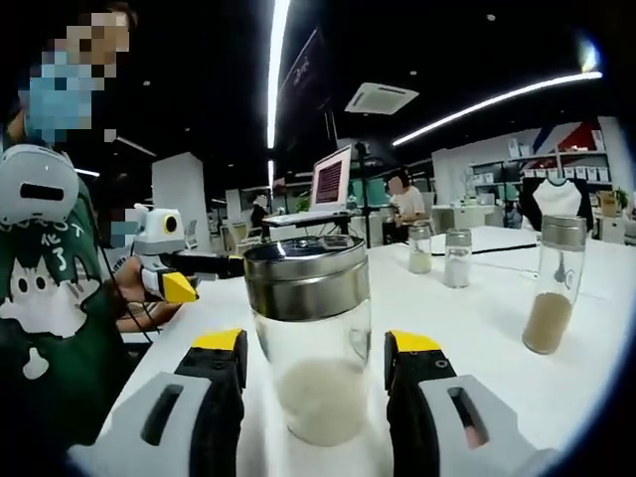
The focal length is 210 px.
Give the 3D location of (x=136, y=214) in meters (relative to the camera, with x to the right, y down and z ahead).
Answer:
(-0.251, -0.033, 0.211)

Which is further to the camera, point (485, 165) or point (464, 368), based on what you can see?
point (485, 165)

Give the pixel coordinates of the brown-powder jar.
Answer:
(555, 282)

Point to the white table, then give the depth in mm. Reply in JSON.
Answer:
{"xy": [477, 328], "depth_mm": 159}

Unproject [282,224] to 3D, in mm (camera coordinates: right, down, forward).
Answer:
(-102, -42, 626)

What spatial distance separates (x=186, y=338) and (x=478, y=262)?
1.757 feet

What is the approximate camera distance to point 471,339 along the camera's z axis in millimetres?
147

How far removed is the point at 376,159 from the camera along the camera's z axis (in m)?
1.855

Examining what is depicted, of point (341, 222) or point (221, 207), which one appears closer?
point (341, 222)

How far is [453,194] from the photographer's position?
4774 mm

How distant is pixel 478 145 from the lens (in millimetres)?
3695

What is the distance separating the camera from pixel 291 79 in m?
0.761

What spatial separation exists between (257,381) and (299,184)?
4.984 metres

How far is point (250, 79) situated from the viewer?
1994 millimetres

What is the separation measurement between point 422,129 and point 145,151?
5402 millimetres

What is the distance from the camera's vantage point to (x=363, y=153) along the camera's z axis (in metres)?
1.835

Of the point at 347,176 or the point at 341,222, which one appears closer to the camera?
the point at 347,176

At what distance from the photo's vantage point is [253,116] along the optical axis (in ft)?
9.884

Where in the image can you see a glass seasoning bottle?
(309, 338)

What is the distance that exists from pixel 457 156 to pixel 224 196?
630.6 centimetres
